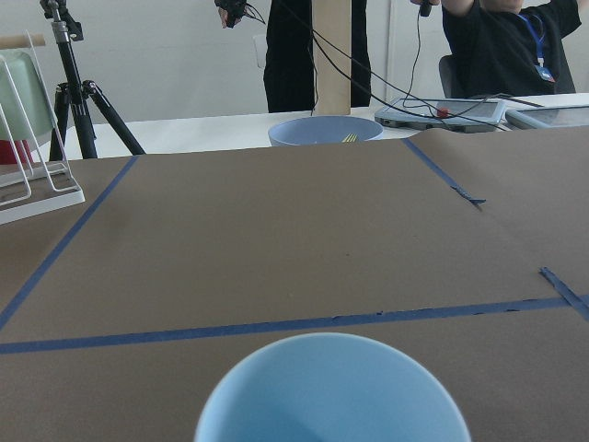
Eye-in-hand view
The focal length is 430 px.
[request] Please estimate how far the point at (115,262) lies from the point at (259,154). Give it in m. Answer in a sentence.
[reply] A straight line from the point at (115,262) to the point at (259,154) would be 0.296 metres long.
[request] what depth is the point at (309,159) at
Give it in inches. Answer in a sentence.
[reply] The distance between the lens and the point at (309,159) is 22.8 inches.
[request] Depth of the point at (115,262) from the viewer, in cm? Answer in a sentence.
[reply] In camera coordinates, the point at (115,262) has a depth of 36.6 centimetres.
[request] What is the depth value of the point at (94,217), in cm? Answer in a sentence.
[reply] From where the picture was taken, the point at (94,217) is about 44.8 centimetres away.
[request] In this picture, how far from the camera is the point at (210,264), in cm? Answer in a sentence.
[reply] Looking through the camera, the point at (210,264) is about 35.6 centimetres away.
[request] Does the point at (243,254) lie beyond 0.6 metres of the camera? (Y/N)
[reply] N
